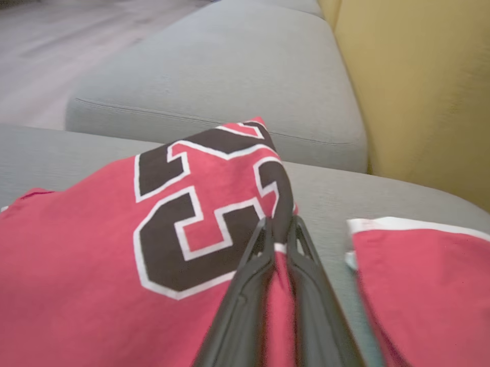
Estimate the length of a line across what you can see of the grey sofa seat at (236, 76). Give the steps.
True size ≈ 48.9 cm
Edge pixels: (111, 58), (353, 93)
Size in pixels = √((353 - 111)² + (93 - 58)²) = 245 px
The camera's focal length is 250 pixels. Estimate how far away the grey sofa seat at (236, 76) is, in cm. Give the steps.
Distance = focal length · true size / size in pixels = 250 · 48.9 / 245 = 49.9 cm
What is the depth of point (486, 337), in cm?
13.0
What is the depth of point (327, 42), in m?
0.81
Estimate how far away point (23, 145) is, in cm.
24.4
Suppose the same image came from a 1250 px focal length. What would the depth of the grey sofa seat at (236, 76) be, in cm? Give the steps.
Distance = focal length · true size / size in pixels = 1250 · 48.9 / 245 = 249.5 cm
